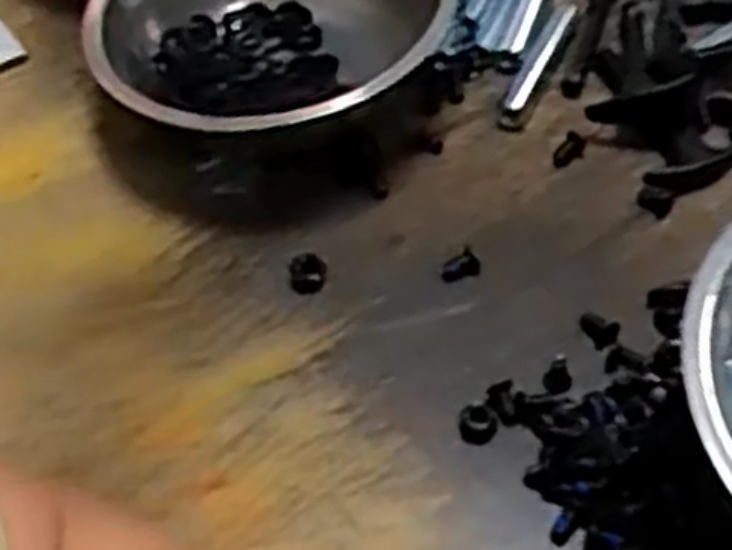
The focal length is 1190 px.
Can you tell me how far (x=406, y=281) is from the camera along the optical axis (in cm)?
57.4

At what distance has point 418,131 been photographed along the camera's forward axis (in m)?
0.63

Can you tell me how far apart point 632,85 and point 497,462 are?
0.714 feet

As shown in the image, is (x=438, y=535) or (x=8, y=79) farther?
(x=8, y=79)

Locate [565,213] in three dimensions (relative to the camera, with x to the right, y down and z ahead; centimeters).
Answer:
(10.1, -3.0, 60.1)

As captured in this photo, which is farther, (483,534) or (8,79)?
(8,79)

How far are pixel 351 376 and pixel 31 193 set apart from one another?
0.662ft

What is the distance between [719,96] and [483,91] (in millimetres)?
123

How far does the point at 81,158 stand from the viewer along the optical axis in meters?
0.63

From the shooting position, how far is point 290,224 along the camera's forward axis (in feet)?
1.96

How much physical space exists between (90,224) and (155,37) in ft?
0.38

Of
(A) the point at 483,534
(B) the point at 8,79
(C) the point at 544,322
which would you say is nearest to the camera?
(A) the point at 483,534

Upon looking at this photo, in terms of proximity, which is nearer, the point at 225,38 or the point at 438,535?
the point at 438,535

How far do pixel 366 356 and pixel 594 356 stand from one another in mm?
104

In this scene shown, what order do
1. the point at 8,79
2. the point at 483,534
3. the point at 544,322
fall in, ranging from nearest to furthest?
the point at 483,534 → the point at 544,322 → the point at 8,79

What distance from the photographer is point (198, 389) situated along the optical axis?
0.54 metres

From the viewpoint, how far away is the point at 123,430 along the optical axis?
0.53 meters

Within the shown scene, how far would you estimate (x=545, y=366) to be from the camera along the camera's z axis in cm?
53.3

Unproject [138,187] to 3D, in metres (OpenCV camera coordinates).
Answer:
(-0.116, -0.044, 0.623)

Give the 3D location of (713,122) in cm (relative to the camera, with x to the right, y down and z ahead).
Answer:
(18.0, -7.8, 61.8)

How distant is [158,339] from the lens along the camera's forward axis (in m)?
0.57

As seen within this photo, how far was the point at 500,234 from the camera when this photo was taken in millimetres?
591

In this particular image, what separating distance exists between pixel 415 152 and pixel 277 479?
0.20 m
